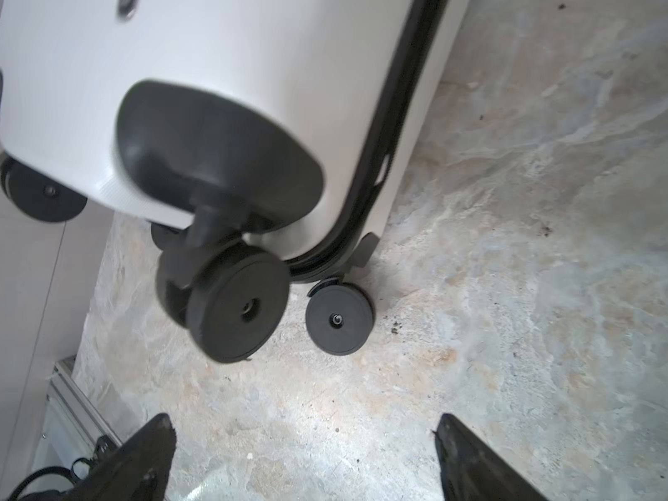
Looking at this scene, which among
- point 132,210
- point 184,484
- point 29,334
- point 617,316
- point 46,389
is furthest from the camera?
point 46,389

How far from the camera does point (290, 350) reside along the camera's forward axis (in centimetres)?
30.1

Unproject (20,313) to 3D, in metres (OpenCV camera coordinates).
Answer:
(-0.570, 0.105, 0.431)

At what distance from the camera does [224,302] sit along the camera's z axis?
0.116 m

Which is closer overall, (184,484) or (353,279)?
(353,279)

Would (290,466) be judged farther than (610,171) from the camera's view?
Yes

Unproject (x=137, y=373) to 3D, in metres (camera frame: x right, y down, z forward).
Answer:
(-0.309, 0.180, 0.393)

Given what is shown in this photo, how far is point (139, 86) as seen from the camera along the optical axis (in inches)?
4.29

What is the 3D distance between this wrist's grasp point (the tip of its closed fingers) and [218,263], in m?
0.068

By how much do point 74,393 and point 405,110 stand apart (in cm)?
68.2

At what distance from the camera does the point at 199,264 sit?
0.113 m

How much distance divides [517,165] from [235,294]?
9.45 inches

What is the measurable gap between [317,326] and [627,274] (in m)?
0.217

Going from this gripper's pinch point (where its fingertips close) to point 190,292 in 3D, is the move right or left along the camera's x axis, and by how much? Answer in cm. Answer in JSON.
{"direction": "left", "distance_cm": 5.1}

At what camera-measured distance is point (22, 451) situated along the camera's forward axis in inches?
18.45

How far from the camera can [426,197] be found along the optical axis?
271mm

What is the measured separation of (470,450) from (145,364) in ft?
1.540

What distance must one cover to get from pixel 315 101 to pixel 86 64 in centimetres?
11.9

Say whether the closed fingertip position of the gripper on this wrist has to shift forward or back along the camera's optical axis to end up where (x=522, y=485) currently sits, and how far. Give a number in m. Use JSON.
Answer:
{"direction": "back", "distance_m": 0.026}

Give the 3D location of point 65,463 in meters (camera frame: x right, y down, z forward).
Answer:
(-0.502, 0.371, 0.437)

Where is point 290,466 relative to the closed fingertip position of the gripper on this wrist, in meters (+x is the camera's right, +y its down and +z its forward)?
(-0.033, 0.159, 0.193)

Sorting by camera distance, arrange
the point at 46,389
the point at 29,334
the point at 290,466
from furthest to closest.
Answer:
the point at 46,389
the point at 29,334
the point at 290,466

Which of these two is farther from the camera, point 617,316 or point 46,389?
point 46,389

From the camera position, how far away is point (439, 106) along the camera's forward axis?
277mm

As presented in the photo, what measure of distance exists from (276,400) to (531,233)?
279 mm

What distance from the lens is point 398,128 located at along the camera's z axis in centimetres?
17.6

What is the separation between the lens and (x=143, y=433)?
0.070 m
